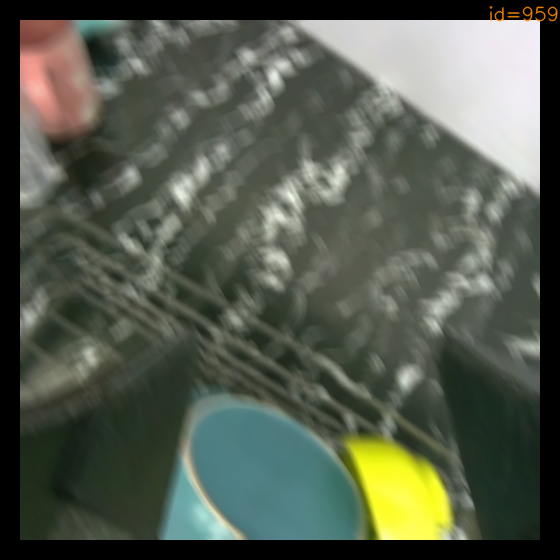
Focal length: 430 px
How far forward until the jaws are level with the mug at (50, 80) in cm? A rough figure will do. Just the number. 30
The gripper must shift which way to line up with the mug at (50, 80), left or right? left
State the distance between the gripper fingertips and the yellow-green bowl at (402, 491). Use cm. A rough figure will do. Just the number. 19
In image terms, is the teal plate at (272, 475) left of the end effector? Yes.
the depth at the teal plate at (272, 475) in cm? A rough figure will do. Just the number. 28
